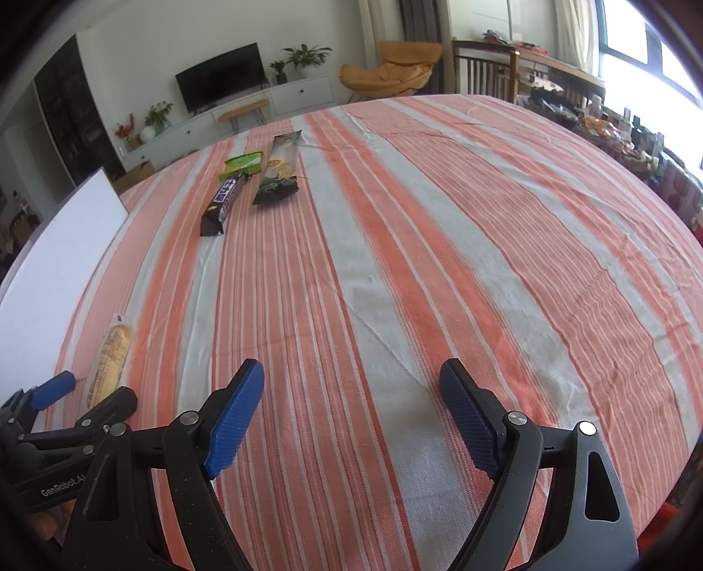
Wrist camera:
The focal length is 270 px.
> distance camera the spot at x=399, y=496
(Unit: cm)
Somewhere near 8.7 centimetres.
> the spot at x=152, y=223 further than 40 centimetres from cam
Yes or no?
no
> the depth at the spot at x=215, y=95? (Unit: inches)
77.5 inches, roughly.
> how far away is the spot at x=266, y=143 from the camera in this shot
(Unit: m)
I'd say 0.379 metres.
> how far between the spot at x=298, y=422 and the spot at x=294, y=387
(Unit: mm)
Around 19 millimetres.
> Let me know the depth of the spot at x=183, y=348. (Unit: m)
I'd estimate 0.152 metres.
